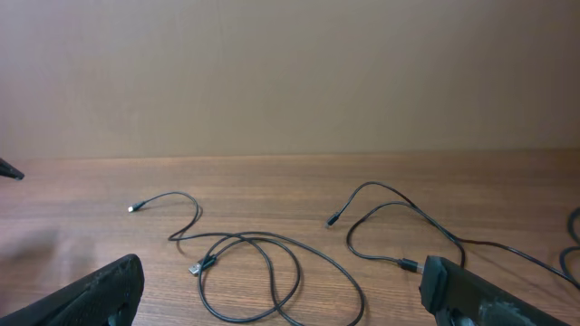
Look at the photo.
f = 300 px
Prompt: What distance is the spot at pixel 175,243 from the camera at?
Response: Approximately 40.1 cm.

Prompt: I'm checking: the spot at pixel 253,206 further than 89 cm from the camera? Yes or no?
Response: No.

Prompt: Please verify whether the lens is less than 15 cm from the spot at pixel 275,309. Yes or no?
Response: No.

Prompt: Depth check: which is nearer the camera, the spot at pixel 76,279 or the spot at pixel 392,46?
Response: The spot at pixel 76,279.

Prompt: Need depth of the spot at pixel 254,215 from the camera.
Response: Approximately 44.3 cm.

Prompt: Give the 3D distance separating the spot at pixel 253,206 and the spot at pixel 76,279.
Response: Approximately 24.2 cm.

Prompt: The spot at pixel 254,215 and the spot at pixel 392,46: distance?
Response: Approximately 37.4 cm.

